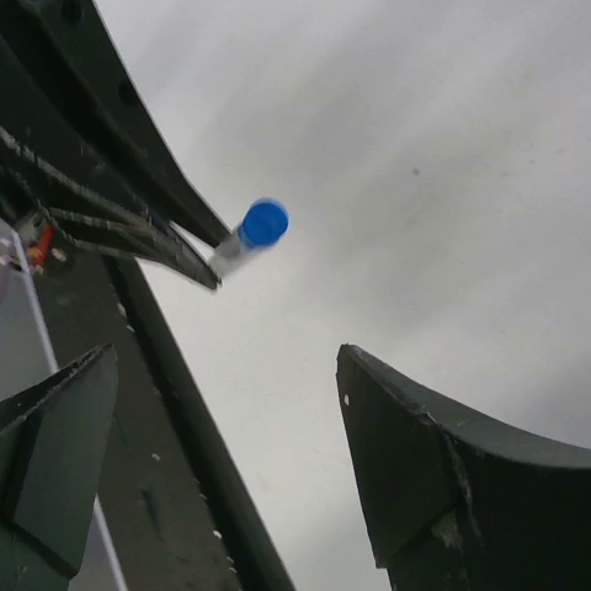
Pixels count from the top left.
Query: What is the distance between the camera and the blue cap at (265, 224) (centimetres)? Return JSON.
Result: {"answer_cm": 14.5}
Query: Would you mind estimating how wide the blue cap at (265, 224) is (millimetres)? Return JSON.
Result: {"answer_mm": 12}
